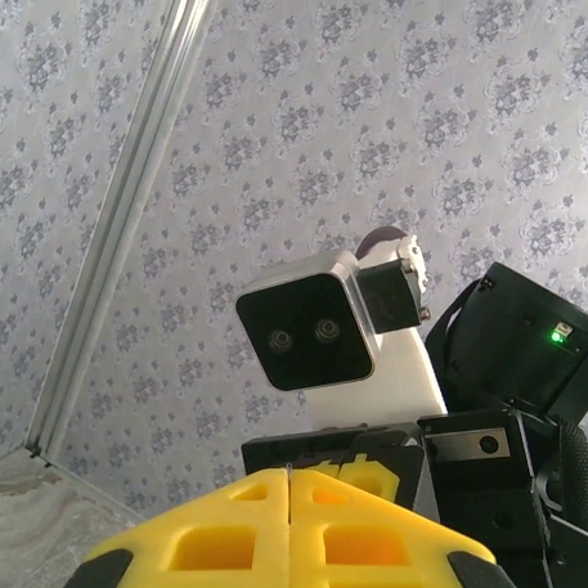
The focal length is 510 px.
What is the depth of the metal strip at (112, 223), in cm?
70.8
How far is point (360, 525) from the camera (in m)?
0.071
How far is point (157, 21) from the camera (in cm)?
63.8
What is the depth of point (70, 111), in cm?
57.2
